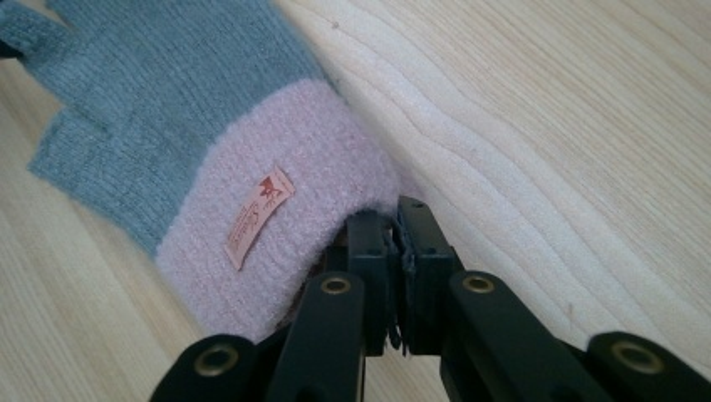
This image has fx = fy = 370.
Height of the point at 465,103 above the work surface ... 0.000 m
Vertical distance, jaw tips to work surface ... 0.044 m
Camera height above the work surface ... 0.156 m
